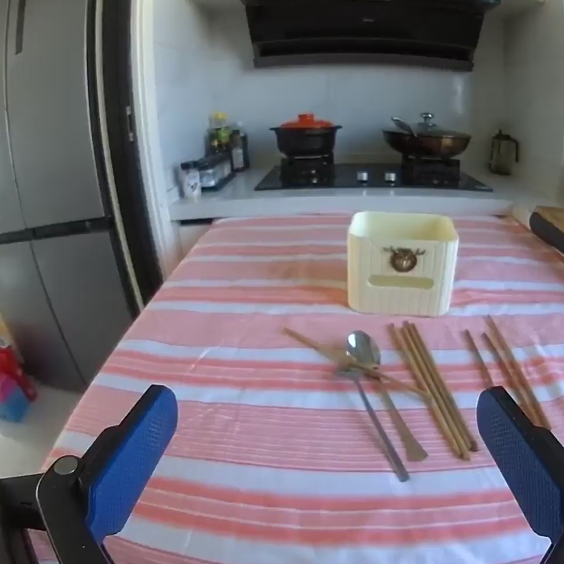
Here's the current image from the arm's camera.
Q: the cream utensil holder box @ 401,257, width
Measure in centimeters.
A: 15.7 cm
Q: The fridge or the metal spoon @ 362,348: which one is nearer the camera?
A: the metal spoon
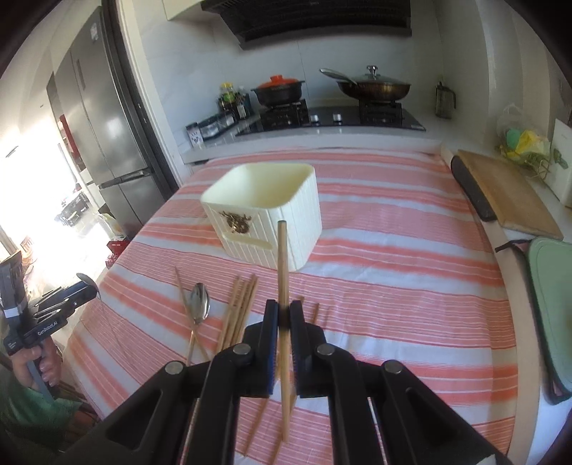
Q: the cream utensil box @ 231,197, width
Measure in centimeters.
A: 18.1 cm
